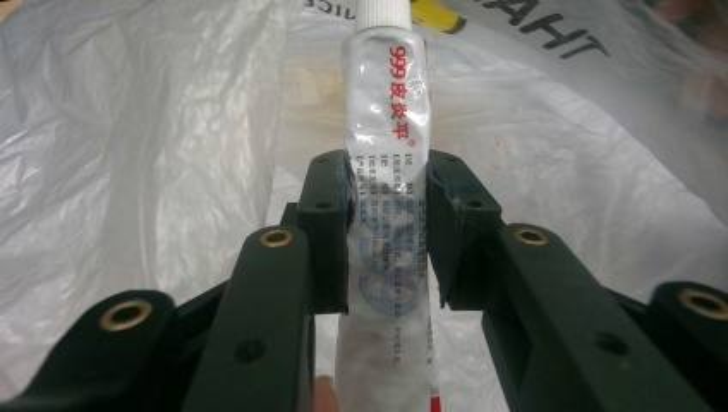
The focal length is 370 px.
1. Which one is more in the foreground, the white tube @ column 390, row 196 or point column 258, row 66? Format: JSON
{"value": "white tube @ column 390, row 196"}
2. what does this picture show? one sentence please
a dark gripper is holding a white squeeze tube with red and dark printing over some crinkly plastic bags.
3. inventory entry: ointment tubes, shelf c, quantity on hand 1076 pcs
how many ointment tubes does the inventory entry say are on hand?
the entry lists 1076 pcs on hand.
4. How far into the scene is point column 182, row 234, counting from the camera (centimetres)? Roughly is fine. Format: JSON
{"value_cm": 20}
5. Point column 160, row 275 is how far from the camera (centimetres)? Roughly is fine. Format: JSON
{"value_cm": 18}
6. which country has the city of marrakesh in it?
marrakesh is in morocco.
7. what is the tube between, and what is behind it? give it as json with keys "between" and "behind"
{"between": "the two dark gripper jaws", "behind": "crinkled whitish plastic"}
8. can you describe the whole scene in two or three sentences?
two dark gripper jaws with brass-coloured rings come in from the bottom and close on a white tube with a white ribbed cap. the tube has red lettering near the cap and lines of small print below it. behind it is crinkled, see-through whitish plastic, with some large dark letters and a bit of yellow near the top.
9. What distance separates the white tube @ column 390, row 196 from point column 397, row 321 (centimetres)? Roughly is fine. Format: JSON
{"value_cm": 3}
